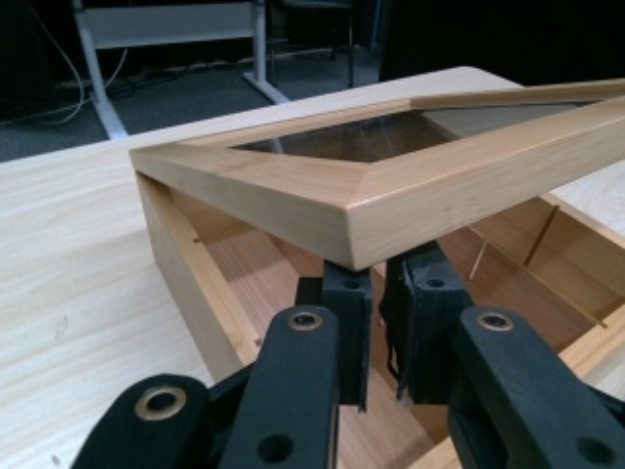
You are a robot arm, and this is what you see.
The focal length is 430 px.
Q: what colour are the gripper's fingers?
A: they're black.
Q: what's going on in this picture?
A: a robot gripper is at the corner of the partly raised, framed clear lid of a wooden box with compartments, which sits on a table.
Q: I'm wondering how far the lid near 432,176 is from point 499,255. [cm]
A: Around 16.0 cm.
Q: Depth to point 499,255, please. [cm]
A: Around 22.5 cm.
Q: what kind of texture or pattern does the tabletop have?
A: it has a pale wood grain pattern.
